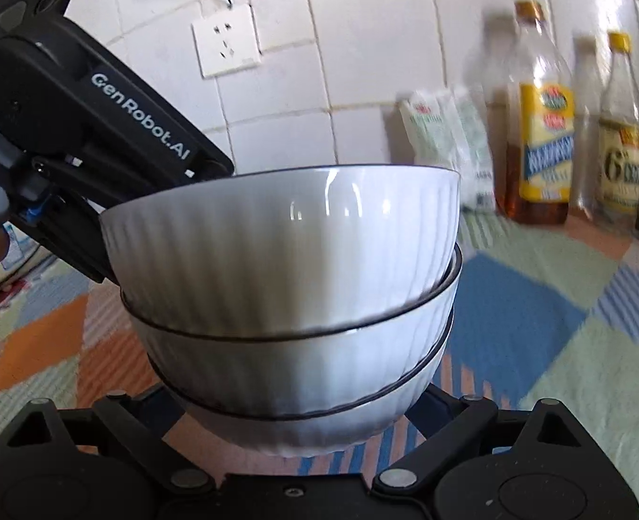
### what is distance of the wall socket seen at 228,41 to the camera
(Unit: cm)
Roughly 39.6 cm.

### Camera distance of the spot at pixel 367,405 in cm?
Roughly 7.3 cm.

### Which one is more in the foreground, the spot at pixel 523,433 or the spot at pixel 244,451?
The spot at pixel 523,433.

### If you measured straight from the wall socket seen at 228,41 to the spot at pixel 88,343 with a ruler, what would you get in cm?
Roughly 40.1 cm.

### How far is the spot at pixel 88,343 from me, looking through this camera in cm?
Roughly 26.2 cm.

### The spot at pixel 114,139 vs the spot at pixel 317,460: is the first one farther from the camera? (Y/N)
N.

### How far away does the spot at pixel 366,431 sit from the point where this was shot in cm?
Roughly 7.9 cm.

